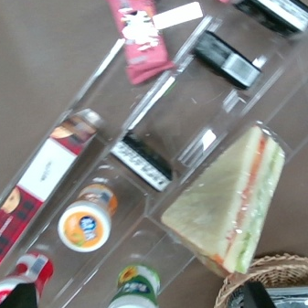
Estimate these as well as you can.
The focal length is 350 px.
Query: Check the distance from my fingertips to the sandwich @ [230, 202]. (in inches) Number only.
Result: 6.8
